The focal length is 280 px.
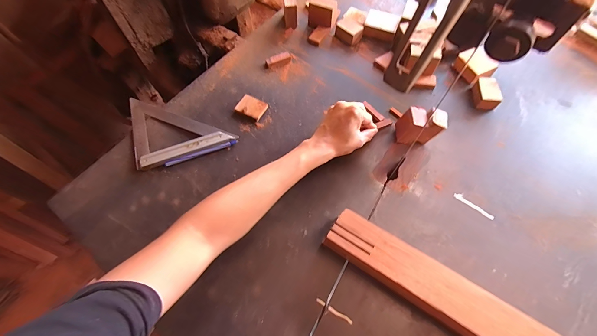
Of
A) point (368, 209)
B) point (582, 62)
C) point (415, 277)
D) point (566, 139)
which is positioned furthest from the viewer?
point (582, 62)

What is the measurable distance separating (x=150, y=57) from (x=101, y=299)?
69.0cm

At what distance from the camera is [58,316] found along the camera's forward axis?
21.8cm

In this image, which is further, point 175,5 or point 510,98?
point 175,5

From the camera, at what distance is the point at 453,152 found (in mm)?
521

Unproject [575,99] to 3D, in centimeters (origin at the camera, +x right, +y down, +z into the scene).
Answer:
(54.3, -13.5, 56.6)

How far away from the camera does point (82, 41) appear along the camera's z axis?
985 mm

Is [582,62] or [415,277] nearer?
[415,277]

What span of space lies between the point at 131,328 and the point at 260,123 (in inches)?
15.64

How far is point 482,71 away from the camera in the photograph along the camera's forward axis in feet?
1.885

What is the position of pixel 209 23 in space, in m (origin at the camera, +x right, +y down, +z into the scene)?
(-0.239, -0.388, 0.751)

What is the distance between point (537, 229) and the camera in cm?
45.6

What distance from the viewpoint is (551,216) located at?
46.3cm

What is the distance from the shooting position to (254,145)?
1.758 feet

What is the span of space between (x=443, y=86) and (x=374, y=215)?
1.090ft

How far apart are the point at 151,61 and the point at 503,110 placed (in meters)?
0.843

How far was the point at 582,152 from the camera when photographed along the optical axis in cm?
51.2

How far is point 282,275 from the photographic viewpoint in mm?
430

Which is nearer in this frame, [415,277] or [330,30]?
[415,277]

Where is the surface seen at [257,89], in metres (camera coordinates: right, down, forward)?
(-0.088, -0.167, 0.599)

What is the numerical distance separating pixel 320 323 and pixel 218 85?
1.632ft

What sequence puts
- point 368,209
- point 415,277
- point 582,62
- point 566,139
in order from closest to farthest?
point 415,277
point 368,209
point 566,139
point 582,62

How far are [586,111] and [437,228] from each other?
1.297 feet
